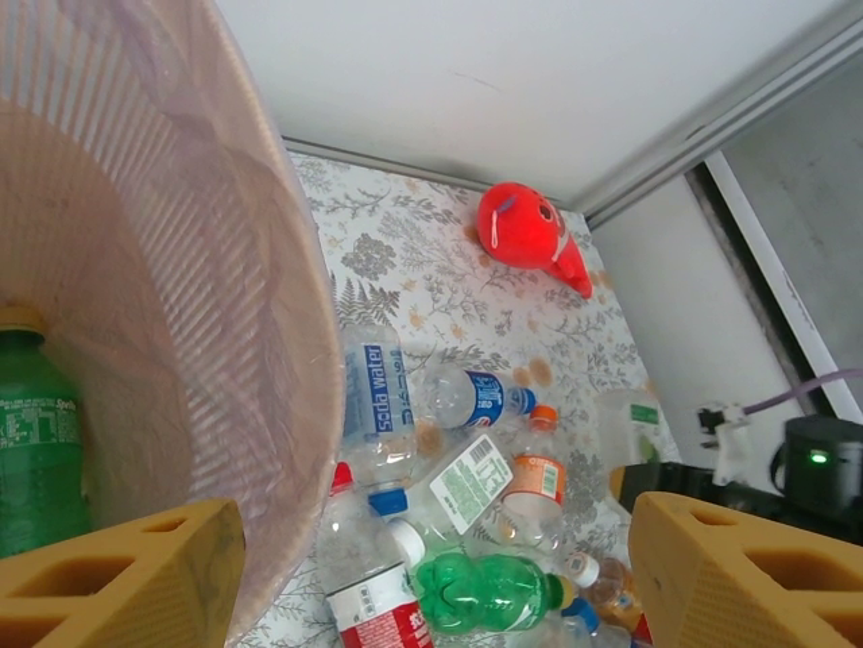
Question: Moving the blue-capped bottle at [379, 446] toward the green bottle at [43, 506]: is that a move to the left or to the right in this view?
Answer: Left.

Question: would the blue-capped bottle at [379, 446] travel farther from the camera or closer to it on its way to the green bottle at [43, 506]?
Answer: Closer.

